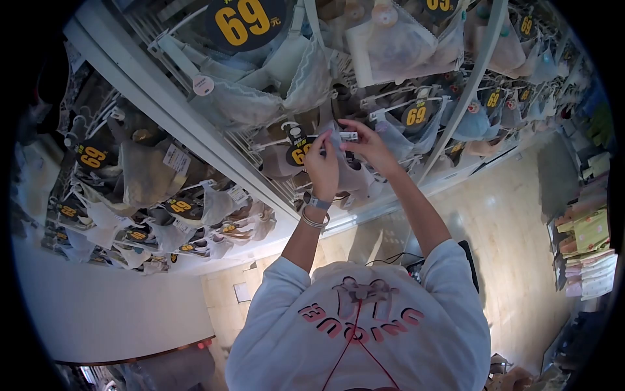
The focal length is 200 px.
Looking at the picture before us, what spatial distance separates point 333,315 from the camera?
28.7cm

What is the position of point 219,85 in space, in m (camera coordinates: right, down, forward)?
(-0.147, -0.177, 0.239)

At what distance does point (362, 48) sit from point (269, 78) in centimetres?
17.8

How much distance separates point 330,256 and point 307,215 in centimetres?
112.6

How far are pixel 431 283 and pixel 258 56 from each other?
0.547 meters

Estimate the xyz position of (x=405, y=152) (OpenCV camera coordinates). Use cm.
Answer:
(24.9, -14.1, 51.1)

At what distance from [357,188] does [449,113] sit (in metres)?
0.473

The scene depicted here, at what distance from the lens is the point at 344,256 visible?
147.5 cm

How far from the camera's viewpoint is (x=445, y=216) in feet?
4.602

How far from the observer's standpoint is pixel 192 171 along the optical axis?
1.288 metres

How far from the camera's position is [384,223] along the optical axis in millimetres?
1461

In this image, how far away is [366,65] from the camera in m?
0.292

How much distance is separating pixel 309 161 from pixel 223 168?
19.4 cm

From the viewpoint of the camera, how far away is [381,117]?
431 mm

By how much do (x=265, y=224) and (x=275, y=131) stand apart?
1.545 ft

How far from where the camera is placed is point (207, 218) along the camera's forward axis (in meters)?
0.547

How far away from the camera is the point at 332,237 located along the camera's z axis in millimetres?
1505

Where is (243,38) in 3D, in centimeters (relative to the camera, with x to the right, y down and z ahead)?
(-8.9, -19.9, 17.0)
